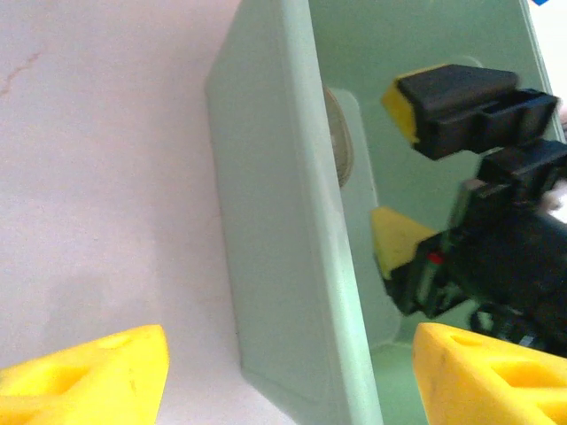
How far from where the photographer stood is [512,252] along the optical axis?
15.4 cm

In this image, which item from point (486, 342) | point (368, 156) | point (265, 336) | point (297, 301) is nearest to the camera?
point (486, 342)

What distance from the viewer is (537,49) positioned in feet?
0.95

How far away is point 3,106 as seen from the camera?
257 mm

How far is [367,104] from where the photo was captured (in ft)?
1.41

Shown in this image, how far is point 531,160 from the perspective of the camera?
6.27 inches

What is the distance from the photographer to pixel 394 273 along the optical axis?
23.7cm

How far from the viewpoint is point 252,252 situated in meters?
0.26

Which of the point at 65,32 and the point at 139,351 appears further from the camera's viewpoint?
the point at 65,32

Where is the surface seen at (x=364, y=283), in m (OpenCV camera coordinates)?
(0.091, 0.081, 0.392)

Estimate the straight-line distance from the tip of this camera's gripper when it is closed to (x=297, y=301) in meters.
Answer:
0.10

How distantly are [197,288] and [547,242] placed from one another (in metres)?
0.25

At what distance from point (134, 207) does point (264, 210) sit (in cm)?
12.8

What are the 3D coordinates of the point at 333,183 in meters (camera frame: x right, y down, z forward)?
(0.022, -0.012, 0.152)

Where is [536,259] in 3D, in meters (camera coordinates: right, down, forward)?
(0.108, 0.021, 0.148)

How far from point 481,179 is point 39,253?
0.949ft

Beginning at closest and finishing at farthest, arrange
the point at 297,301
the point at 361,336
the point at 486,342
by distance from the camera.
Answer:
the point at 486,342
the point at 361,336
the point at 297,301

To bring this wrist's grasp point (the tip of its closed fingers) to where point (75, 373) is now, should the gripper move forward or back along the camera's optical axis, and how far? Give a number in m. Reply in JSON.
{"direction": "back", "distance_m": 0.022}

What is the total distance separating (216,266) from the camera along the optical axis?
0.31 m

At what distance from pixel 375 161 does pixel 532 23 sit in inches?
7.61

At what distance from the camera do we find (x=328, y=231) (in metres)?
0.15

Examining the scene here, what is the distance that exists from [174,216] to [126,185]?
4.7 centimetres

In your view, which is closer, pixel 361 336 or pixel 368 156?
pixel 361 336

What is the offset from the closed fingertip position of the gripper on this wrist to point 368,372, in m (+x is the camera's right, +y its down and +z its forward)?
(0.033, 0.031, 0.049)

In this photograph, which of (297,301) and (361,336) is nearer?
(361,336)

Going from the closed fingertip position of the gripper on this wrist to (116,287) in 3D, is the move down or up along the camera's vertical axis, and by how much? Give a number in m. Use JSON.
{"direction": "down", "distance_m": 0.024}

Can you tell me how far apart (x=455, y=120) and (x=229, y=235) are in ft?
0.67
